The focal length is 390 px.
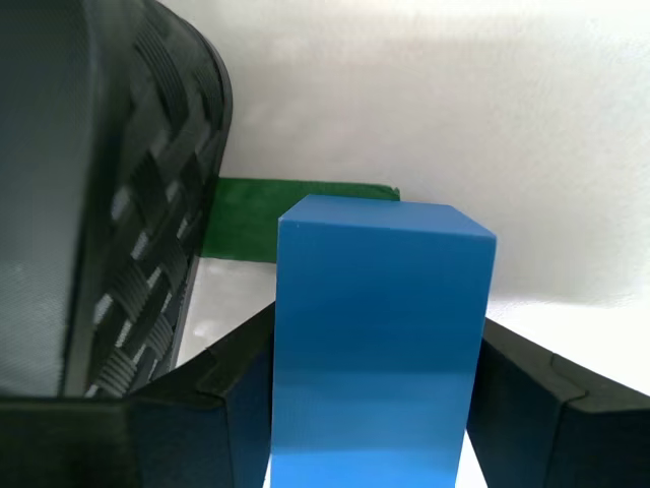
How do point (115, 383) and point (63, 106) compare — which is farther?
point (115, 383)

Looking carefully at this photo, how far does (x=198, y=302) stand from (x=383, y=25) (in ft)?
0.333

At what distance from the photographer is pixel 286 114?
0.112 meters

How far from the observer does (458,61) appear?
0.329 feet

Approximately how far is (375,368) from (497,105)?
0.073 metres

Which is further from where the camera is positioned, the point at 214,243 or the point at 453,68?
the point at 214,243

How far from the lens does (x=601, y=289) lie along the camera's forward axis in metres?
0.107

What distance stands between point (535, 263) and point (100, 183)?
10.6 centimetres

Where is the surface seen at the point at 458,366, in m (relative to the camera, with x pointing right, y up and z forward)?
(0.025, -0.024, 0.077)

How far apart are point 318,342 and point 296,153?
0.059 metres

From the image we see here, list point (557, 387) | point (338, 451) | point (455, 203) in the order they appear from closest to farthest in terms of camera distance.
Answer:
1. point (557, 387)
2. point (338, 451)
3. point (455, 203)

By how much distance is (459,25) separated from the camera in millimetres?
98

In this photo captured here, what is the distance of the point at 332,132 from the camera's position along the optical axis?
0.111 meters

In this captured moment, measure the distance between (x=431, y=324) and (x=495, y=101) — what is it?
0.063 m

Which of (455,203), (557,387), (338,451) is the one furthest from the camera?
(455,203)

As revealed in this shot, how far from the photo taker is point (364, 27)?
10.3 cm

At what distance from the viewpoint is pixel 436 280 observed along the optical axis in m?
0.074

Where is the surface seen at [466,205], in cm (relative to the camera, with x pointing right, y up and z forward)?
(3.7, 1.1, 10.9)

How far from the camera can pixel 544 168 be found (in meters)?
0.102

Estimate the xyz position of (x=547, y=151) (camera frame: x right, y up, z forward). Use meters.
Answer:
(0.056, 0.024, 0.101)

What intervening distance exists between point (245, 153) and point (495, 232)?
7.6 centimetres

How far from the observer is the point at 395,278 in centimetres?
7.4
